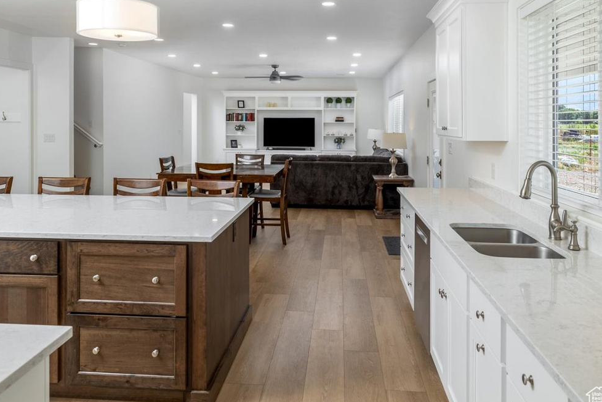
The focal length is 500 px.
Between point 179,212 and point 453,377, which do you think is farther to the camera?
point 179,212

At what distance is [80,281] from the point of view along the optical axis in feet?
7.35

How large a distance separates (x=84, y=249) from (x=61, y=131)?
620cm

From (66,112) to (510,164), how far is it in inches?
263

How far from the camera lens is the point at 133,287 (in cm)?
222

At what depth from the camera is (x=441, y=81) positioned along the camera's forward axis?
3840 mm

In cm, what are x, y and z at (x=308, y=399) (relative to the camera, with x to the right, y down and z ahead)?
(4, 95, 240)

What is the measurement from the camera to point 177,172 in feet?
19.2

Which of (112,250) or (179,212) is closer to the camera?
(112,250)

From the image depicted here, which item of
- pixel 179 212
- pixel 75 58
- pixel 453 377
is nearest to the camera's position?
pixel 453 377

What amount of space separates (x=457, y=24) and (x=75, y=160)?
23.4ft

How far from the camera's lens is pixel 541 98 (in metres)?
2.74

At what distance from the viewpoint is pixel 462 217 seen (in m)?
2.82

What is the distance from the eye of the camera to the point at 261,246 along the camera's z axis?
5617 millimetres

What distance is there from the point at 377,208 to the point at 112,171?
4554mm

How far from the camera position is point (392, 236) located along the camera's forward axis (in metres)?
6.13

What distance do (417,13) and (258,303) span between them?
3876mm

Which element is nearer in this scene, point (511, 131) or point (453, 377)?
point (453, 377)

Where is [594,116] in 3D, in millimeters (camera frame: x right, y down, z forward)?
(1320, -377, 2257)

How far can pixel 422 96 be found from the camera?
7054mm

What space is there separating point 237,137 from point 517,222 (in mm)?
11076

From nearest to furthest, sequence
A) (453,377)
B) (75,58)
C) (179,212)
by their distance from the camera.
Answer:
1. (453,377)
2. (179,212)
3. (75,58)

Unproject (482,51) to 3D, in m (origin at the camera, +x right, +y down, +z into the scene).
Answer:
(1.17, -0.96, 3.23)
